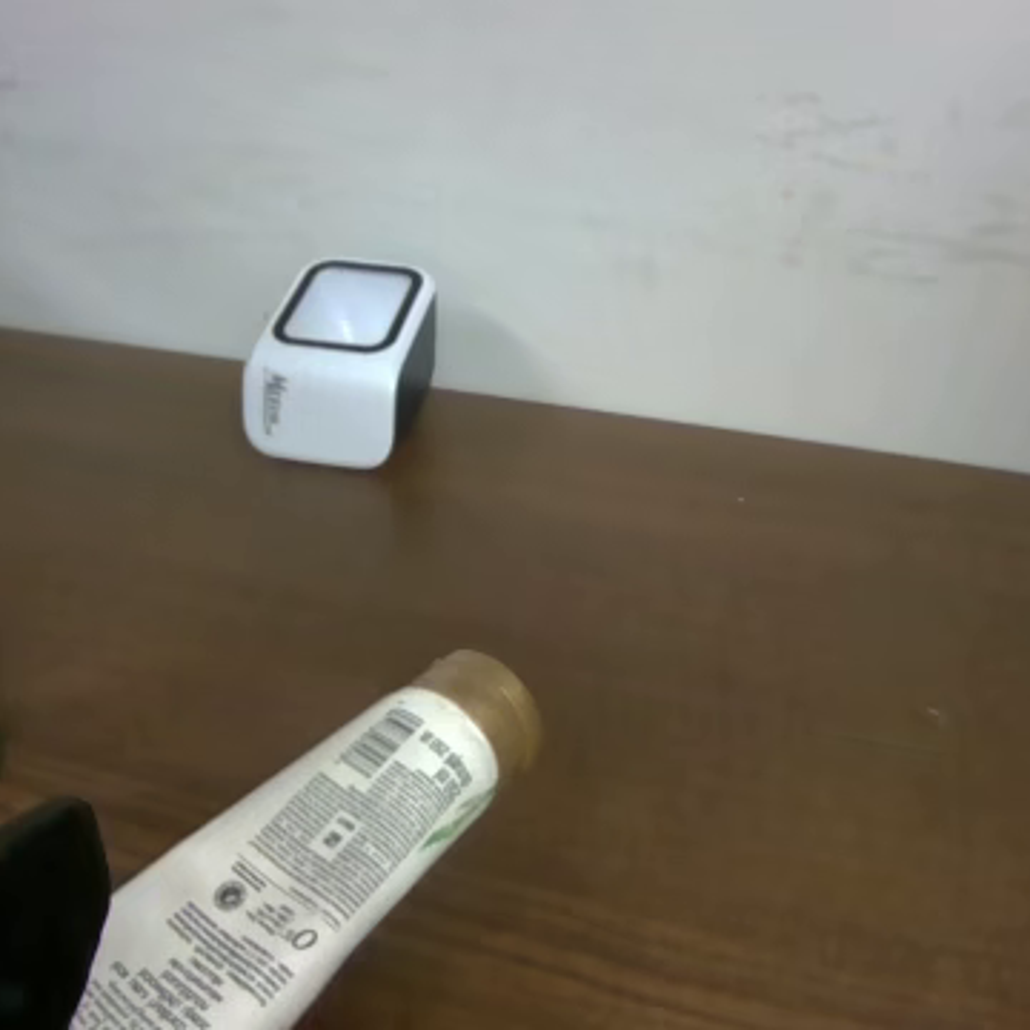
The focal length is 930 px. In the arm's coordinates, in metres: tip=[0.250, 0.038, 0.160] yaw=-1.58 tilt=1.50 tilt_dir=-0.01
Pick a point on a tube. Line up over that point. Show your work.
Tube: pixel (250, 911)
Going straight down, the gripper lands: below the image
Gap right in the image: about -0.074 m
Gap up in the image: about 0.093 m
Image right, in the arm's axes = (cos(yaw), sin(yaw)) = (cos(-1.58), sin(-1.58)) = (-0.009, -1.000)
Image up, in the arm's axes = (-sin(yaw), cos(yaw)) = (1.000, -0.009)
Move = gap right * image right + gap up * image up = -0.074 * (-0.009, -1.000) + 0.093 * (1.000, -0.009) = (0.094, 0.073) m
New position = tip + move = (0.250, 0.038) + (0.094, 0.073) = (0.344, 0.111) m
Distance to move = sqrt(0.094^2 + 0.073^2) = 0.119 m
Lined up before moving (within 0.02 m)? 0.119 >= 0.02, so no
